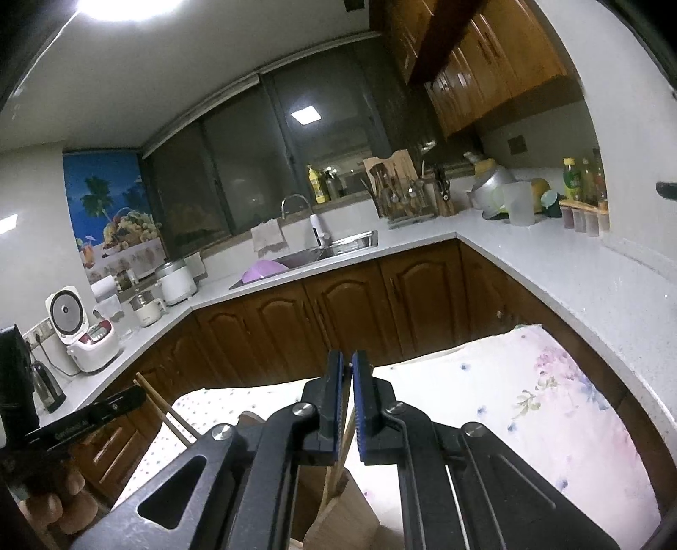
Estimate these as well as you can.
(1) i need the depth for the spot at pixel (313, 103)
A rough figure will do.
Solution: 1.5 meters
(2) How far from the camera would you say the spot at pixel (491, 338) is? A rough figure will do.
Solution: 0.4 meters
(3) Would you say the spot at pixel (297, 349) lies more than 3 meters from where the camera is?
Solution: no
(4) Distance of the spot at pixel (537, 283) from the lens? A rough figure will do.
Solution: 0.4 meters
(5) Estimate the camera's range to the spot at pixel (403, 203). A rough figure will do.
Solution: 1.3 meters
